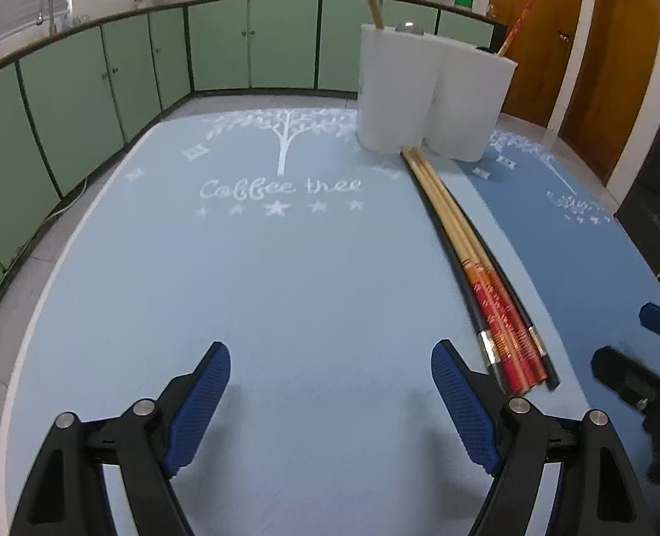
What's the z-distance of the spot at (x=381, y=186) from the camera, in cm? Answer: 23.9
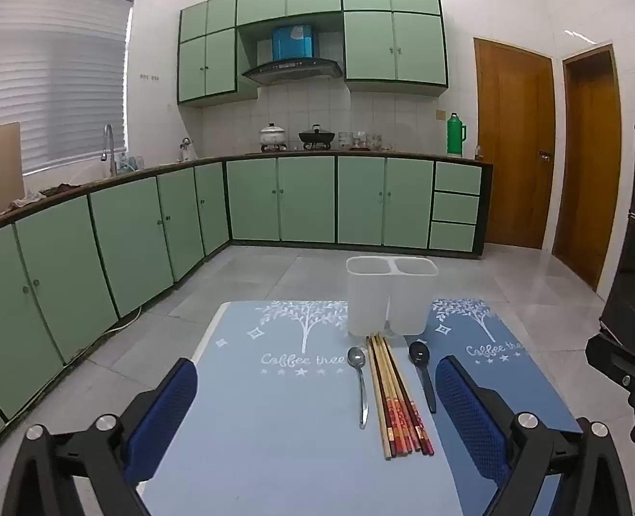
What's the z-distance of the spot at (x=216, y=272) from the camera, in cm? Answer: 200.9
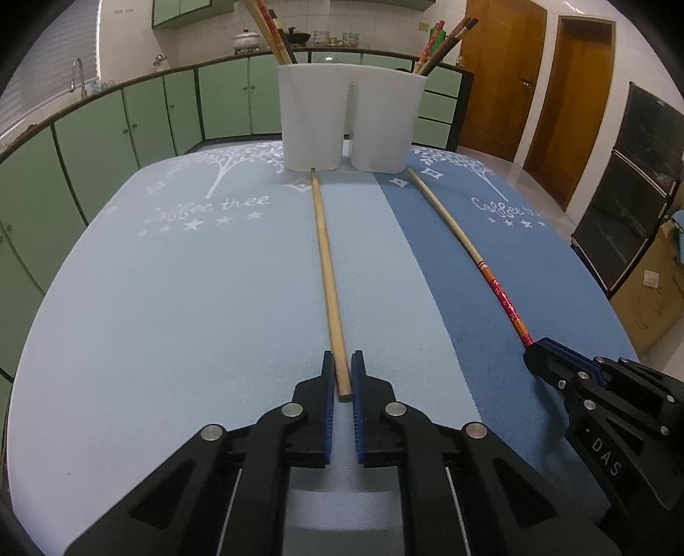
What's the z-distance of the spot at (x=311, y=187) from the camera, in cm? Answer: 23.5
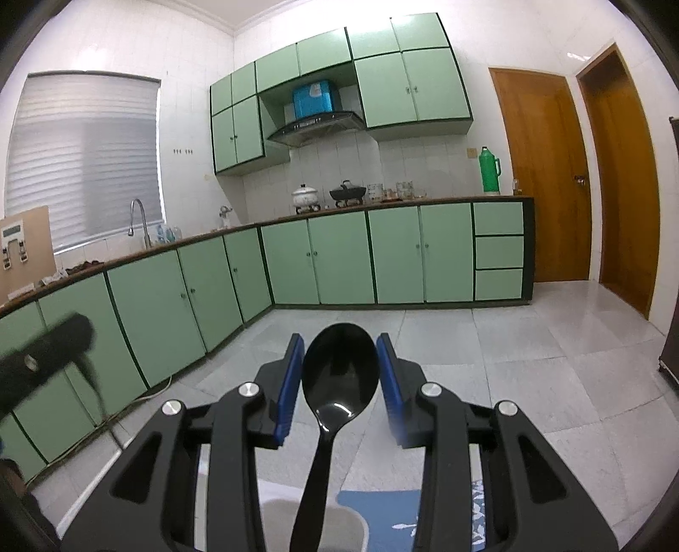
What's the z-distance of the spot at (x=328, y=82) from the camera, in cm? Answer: 176.6
